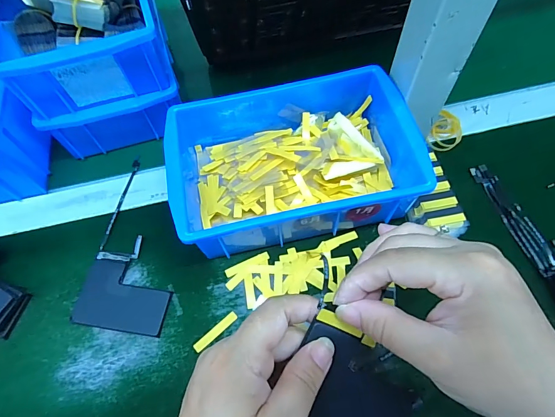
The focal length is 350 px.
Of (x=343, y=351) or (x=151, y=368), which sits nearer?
(x=343, y=351)

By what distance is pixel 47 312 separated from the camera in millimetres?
292

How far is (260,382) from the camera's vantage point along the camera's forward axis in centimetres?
16.5

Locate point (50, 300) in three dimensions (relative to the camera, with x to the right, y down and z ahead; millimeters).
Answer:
(-192, 78, 296)

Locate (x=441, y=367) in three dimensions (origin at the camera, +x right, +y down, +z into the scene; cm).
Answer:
(7.2, 7.0, 15.4)

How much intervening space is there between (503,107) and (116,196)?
412 millimetres

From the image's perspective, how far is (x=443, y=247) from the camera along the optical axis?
169mm

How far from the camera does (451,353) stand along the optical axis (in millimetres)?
151

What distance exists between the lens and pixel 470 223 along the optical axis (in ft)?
0.973

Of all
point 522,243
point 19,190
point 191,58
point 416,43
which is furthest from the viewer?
point 191,58

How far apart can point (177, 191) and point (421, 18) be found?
0.219m

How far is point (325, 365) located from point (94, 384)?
188 mm

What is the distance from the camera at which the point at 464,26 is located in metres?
0.243

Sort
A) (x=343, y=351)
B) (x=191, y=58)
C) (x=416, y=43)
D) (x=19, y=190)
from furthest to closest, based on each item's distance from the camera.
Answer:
1. (x=191, y=58)
2. (x=19, y=190)
3. (x=416, y=43)
4. (x=343, y=351)

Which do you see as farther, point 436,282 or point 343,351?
point 343,351

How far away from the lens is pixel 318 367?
0.600ft

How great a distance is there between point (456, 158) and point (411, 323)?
0.233m

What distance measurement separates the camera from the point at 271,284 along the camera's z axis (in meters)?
0.292

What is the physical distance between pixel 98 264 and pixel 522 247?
366mm

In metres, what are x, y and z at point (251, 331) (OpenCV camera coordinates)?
(-0.013, 0.061, 0.174)

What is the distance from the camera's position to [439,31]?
240 millimetres

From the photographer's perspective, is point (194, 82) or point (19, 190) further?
point (194, 82)

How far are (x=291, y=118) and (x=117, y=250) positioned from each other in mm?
205
